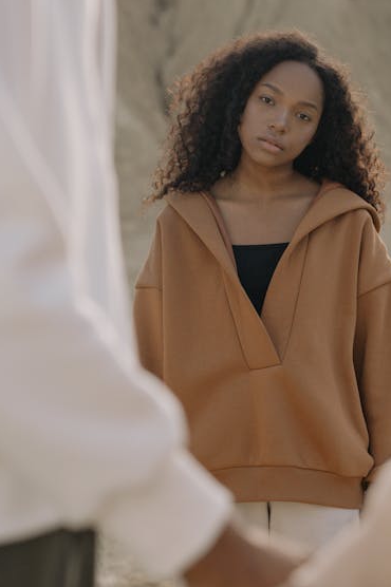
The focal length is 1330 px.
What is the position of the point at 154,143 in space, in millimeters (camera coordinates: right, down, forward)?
(-380, -1412, 12771)

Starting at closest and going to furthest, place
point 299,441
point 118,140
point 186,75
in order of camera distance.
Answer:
point 299,441 → point 186,75 → point 118,140

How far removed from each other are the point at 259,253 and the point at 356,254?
201 mm

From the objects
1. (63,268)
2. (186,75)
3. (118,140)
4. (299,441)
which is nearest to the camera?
(63,268)

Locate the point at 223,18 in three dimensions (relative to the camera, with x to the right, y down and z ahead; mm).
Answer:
(342, -3278, 16284)

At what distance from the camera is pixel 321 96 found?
3.00m

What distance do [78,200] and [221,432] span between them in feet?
5.23

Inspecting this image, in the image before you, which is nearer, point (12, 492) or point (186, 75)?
point (12, 492)

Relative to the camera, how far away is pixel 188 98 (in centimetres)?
316

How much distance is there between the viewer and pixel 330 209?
9.08ft

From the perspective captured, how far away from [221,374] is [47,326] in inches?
67.3

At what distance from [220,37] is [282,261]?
13.6 meters

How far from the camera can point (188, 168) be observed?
9.65ft

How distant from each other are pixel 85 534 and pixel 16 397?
8.9 inches

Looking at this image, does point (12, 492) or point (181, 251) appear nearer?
point (12, 492)

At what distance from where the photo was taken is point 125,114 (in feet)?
42.7

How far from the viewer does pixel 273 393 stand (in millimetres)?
2682

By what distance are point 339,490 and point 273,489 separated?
0.14 metres

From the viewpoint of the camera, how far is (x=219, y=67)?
3.11 meters

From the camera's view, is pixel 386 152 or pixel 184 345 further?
pixel 386 152

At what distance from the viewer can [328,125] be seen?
2984mm

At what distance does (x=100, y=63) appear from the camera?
1264mm

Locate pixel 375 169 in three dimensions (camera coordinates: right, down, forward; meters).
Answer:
(0.41, -0.28, 3.03)
